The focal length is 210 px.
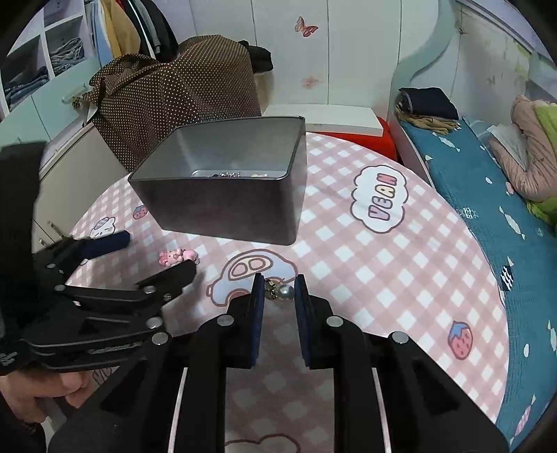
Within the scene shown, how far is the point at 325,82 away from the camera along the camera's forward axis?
3.288 feet

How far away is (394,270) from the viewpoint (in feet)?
0.481

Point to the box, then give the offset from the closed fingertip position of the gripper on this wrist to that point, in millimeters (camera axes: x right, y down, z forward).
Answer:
(226, 209), offset (-38, -49, 22)

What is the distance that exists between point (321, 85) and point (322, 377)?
130.5 centimetres

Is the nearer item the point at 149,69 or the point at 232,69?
the point at 149,69

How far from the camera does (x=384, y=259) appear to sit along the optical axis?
0.154 metres

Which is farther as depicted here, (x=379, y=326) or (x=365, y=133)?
(x=365, y=133)

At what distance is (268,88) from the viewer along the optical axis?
3.561 feet

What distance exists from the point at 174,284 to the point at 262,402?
0.093m

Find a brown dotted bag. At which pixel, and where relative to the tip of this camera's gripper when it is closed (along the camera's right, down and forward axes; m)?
(180, 90), offset (-0.268, -0.410, 0.331)

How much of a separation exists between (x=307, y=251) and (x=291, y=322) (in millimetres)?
58

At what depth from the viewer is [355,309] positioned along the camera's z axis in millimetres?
134

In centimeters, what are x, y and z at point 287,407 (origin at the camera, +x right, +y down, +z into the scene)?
(0.6, 11.1, 9.8)

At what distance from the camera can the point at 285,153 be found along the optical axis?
209 millimetres

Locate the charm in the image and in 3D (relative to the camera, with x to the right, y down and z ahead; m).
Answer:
(177, 256), at (-0.087, 0.026, 0.171)

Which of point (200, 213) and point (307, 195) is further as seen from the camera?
point (307, 195)

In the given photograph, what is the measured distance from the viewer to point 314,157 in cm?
24.2

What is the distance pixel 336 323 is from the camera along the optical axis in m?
0.070

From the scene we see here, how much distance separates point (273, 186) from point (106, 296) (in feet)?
0.370

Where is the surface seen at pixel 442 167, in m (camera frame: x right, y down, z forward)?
(0.631, -0.228, 0.626)

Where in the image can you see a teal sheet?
(487,195)

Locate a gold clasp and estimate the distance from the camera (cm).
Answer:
(284, 291), 14.4 cm
